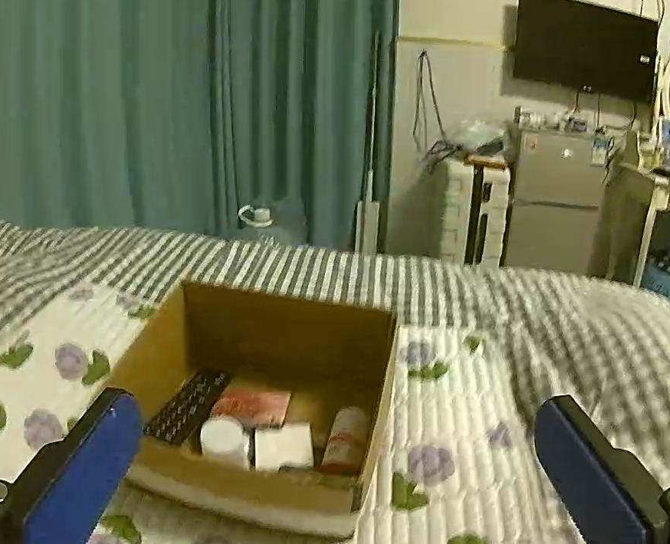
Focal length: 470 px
**Question:** Tell me which of the small fridge near [558, 195] and the red packet near [255, 405] sits nearer to the lens.
**Answer:** red packet

**Question:** Depth ordering question: the point at [497, 9] in front of the white box near [284, 447] relative to the camera? Write 1 for yes and 0 for no.
**Answer:** 0

**Question:** Which has the lower depth value, the red-and-white bottle near [345, 439] or the open cardboard box near [280, 335]?
**Answer:** red-and-white bottle

**Question:** Figure out whether the grey checked cover near [609, 347] or the white jar near [224, 439] is nearer the camera.
**Answer:** white jar

**Question:** What depth does the camera see the black remote near [188, 408] at, in centimeters? Number only.
**Answer:** 42.3

